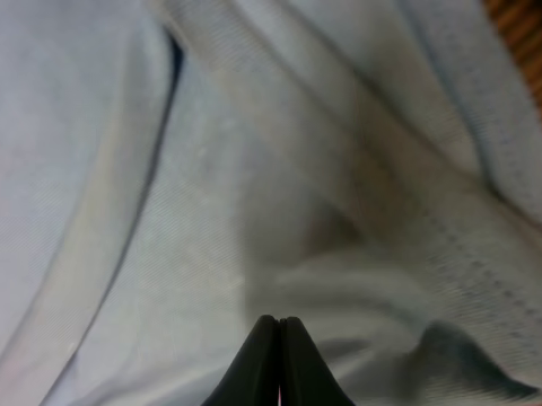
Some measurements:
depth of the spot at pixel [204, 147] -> 4.3 in.
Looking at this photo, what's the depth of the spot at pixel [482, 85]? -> 3.4 in.
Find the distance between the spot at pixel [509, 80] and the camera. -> 3.4 in.
